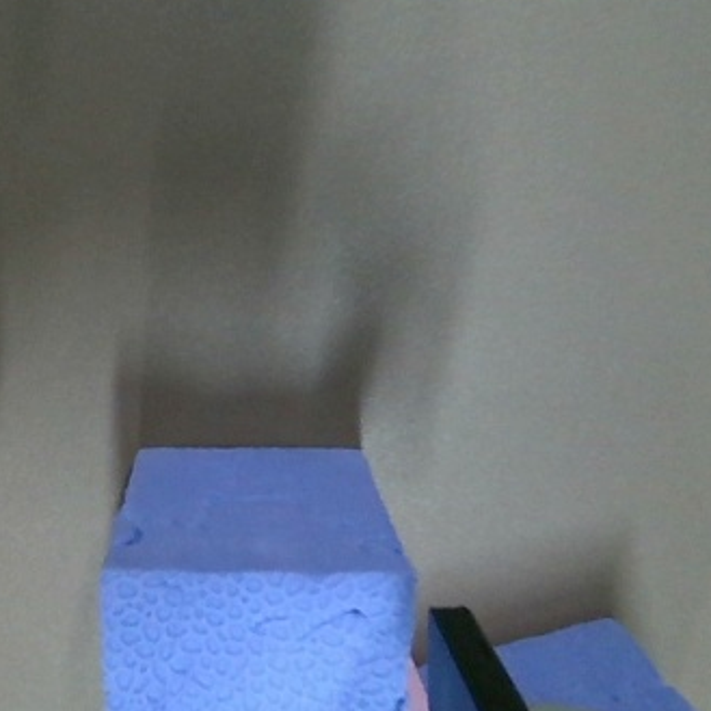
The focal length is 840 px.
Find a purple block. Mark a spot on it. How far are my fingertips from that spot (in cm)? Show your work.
Where the fingertips would meet: pixel (183, 621), depth ≈ 16.4 cm
Purple block: pixel (260, 582), depth ≈ 15.9 cm
Ahead = object depth − fingertip depth = 15.9 − 16.4 = -0.5 cm
Right of the fingertips ≈ 1.5 cm
Down from the fingertips ≈ -0.9 cm
Straight-line distance = √(ahead² + right² + down²) = √((-0.5)² + 1.5² + (-0.9)²) = 1.8 cm
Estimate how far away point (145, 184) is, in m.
0.202
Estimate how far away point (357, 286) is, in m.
0.208
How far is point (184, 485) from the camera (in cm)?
19.4
